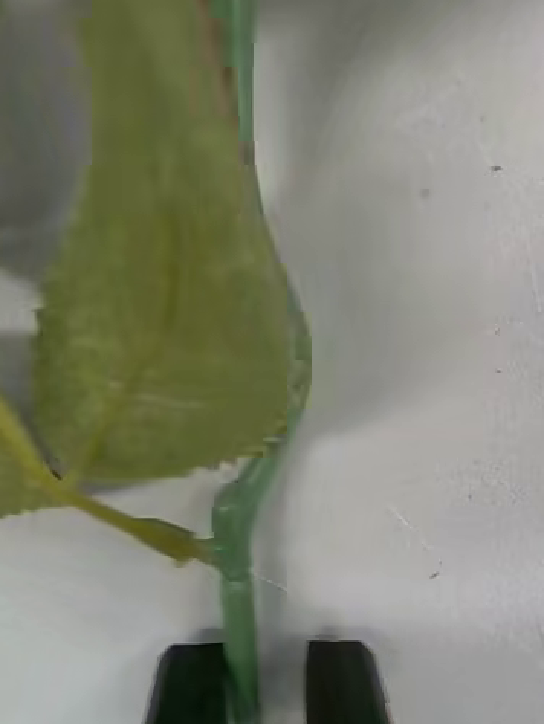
**Depth to the stem seen at <245, 605>, please.**
It's roughly 10.0 centimetres from the lens.

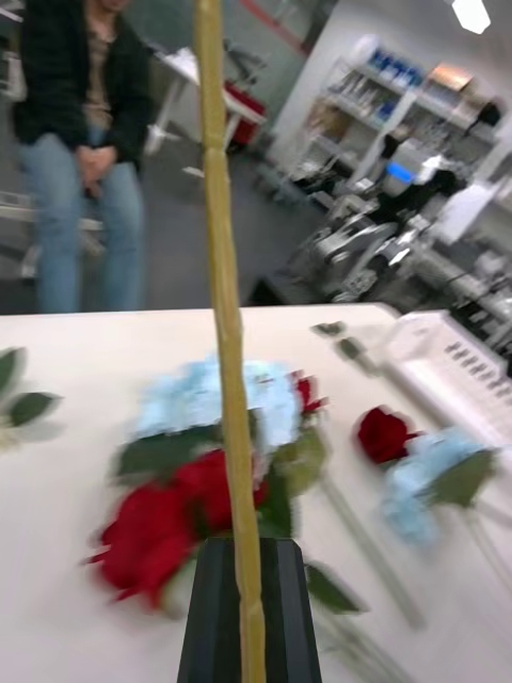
**Depth to point <41, 295>, please.**
It's roughly 152.4 centimetres from the lens.

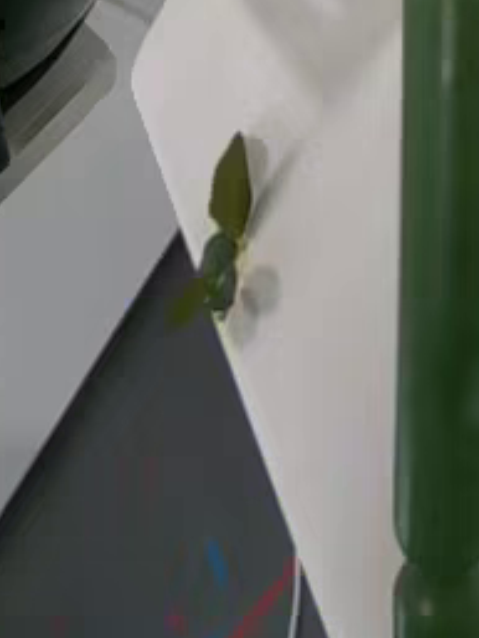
**Depth to point <182, 549>, please.**
It's roughly 210.5 centimetres from the lens.

